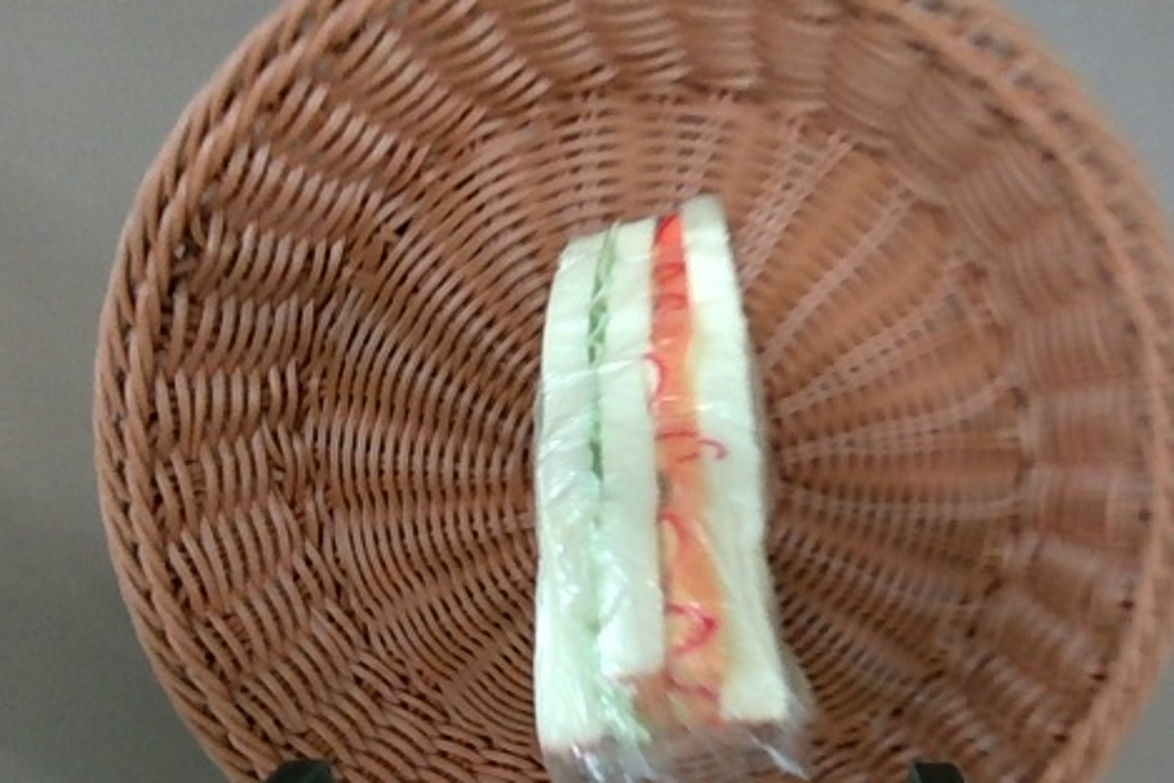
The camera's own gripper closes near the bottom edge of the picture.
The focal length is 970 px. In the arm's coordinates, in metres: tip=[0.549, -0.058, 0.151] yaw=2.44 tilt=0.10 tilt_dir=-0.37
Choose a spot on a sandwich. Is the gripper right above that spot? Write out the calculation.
Sandwich: pixel (654, 514)
Spot straight below the gripper: (645, 720)
Error right in the image ≈ 0.000 m
Error up in the image ≈ 0.034 m
Image right, in the arm's axes = (cos(yaw), sin(yaw)) = (cos(2.44), sin(2.44)) = (-0.764, 0.645)
Image up, in the arm's axes = (-sin(yaw), cos(yaw)) = (-0.645, -0.764)
Move = error right * image right + error up * image up = 0.000 * (-0.764, 0.645) + 0.034 * (-0.645, -0.764) = (-0.022, -0.026) m
Target = tip + move = (0.549, -0.058) + (-0.022, -0.026) = (0.527, -0.084) m
Length of the move = sqrt((-0.022)^2 + (-0.026)^2) = 0.034 m
Lined up (within 0.02 m)? 0.034 >= 0.02, so no
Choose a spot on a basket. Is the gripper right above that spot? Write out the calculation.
Basket: pixel (344, 231)
Spot straight below the gripper: (645, 720)
Error right in the image ≈ -0.102 m
Error up in the image ≈ 0.096 m
Image right, in the arm's axes = (cos(yaw), sin(yaw)) = (cos(2.44), sin(2.44)) = (-0.764, 0.645)
Image up, in the arm's axes = (-sin(yaw), cos(yaw)) = (-0.645, -0.764)
Move = error right * image right + error up * image up = -0.102 * (-0.764, 0.645) + 0.096 * (-0.645, -0.764) = (0.016, -0.139) m
Target = tip + move = (0.549, -0.058) + (0.016, -0.139) = (0.565, -0.197) m
Length of the move = sqrt(0.016^2 + (-0.139)^2) = 0.140 m
Lined up (within 0.02 m)? 0.140 >= 0.02, so no
